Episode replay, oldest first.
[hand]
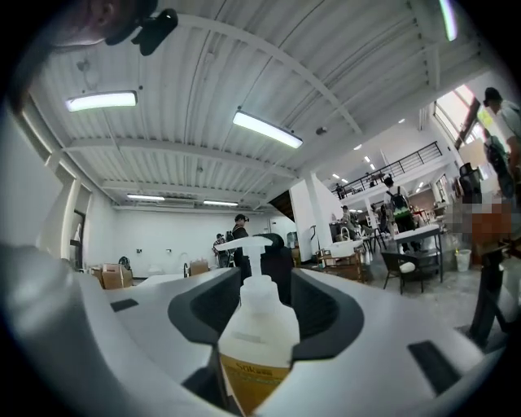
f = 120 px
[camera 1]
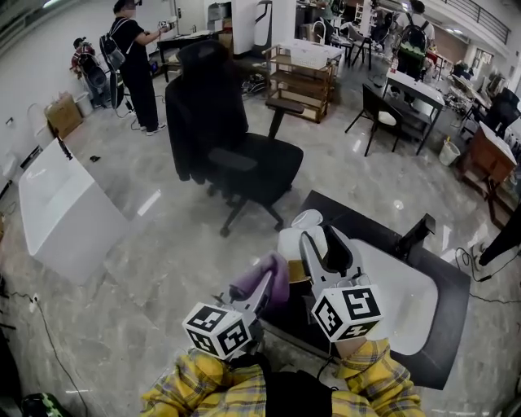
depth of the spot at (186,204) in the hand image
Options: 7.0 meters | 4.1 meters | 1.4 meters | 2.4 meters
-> 4.1 meters
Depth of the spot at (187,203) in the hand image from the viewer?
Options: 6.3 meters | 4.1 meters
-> 4.1 meters
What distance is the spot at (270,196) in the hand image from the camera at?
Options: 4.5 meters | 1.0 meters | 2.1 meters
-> 4.5 meters
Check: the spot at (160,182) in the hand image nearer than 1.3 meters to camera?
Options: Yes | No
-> No
